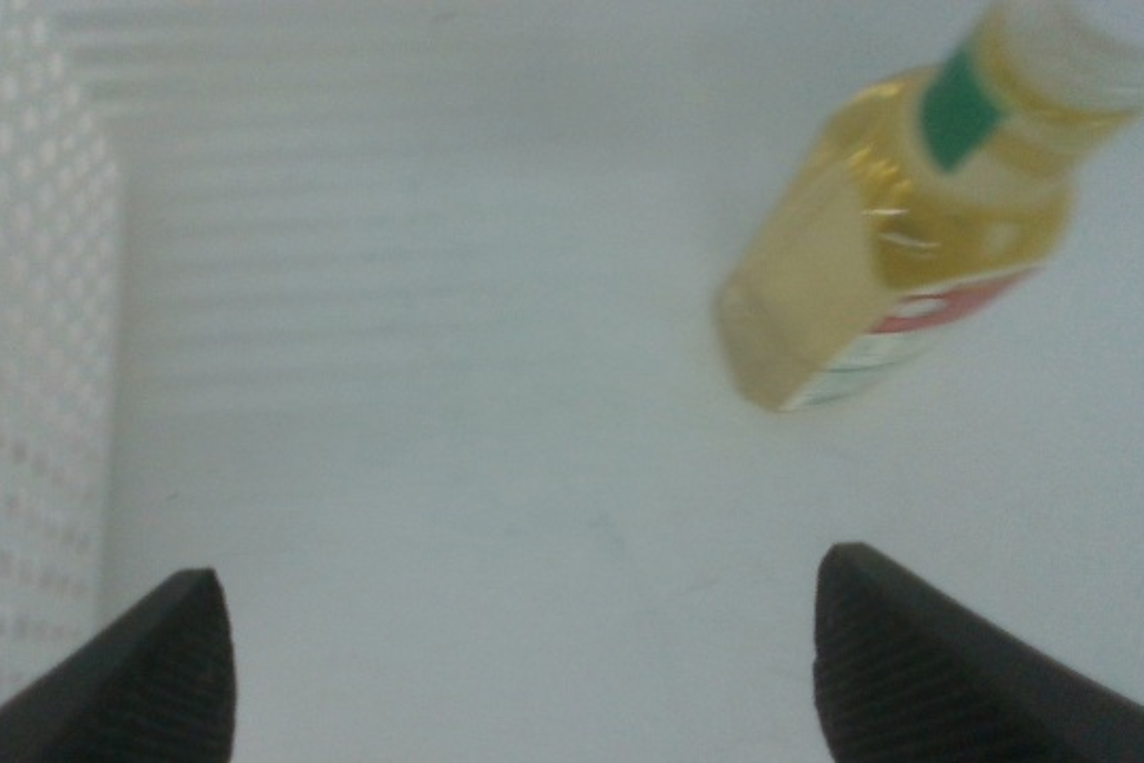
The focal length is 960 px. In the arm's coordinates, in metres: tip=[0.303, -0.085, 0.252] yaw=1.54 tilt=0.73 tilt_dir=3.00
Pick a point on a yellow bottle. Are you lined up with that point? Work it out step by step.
Yellow bottle: pixel (920, 215)
Spot straight below the gripper: (466, 701)
Gap right in the picture: about 0.109 m
Gap up in the picture: about 0.107 m
Picture right, in the arm's axes = (cos(yaw), sin(yaw)) = (cos(1.54), sin(1.54)) = (0.031, 1.000)
Picture up, in the arm's axes = (-sin(yaw), cos(yaw)) = (-1.000, 0.031)
Move = gap right * picture right + gap up * picture up = 0.109 * (0.031, 1.000) + 0.107 * (-1.000, 0.031) = (-0.104, 0.112) m
New position = tip + move = (0.303, -0.085) + (-0.104, 0.112) = (0.199, 0.027) m
Distance to move = sqrt((-0.104)^2 + 0.112^2) = 0.153 m
Lined up (within 0.02 m)? 0.153 >= 0.02, so no
